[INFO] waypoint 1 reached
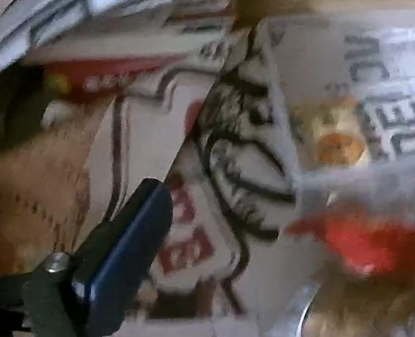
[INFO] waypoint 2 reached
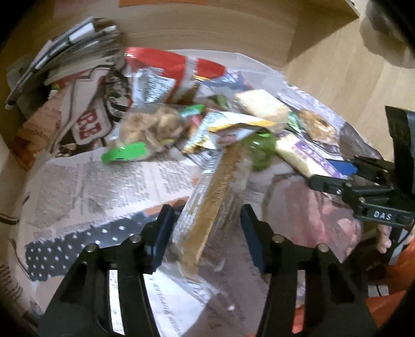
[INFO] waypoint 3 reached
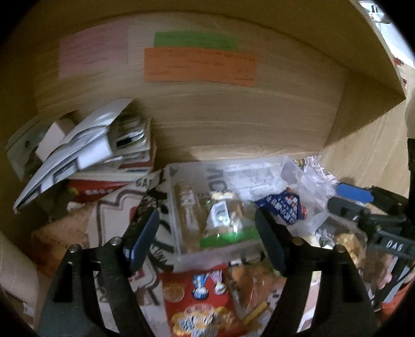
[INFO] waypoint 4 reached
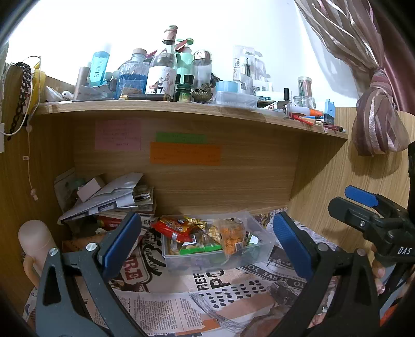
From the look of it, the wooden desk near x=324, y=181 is 16.1 inches from the camera.
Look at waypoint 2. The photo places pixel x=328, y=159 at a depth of 6.8 inches.
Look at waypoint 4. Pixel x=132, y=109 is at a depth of 7.8 inches.
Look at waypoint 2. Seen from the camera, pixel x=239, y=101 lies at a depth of 8.2 inches.
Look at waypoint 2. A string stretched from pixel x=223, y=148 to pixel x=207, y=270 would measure 4.0 inches.
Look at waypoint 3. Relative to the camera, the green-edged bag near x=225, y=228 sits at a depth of 6.5 inches.
